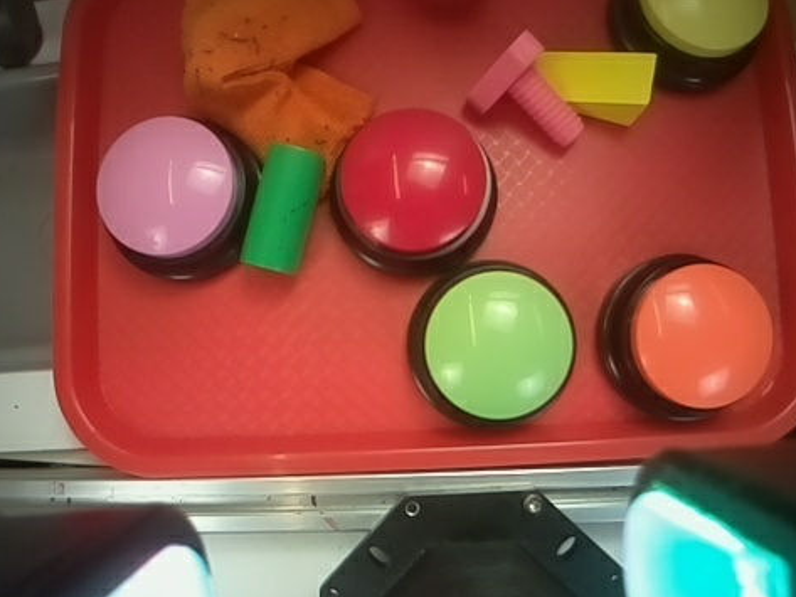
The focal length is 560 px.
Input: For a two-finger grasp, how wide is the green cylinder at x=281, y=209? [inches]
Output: About 1.1in.
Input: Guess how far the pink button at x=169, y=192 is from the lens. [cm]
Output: About 26.3cm.
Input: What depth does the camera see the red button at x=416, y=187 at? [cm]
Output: About 26.2cm.
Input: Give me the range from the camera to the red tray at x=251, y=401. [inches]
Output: About 11.3in.
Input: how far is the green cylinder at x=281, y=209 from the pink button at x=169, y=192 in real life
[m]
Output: About 0.056m.
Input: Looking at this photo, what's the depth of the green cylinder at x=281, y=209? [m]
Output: About 0.261m.
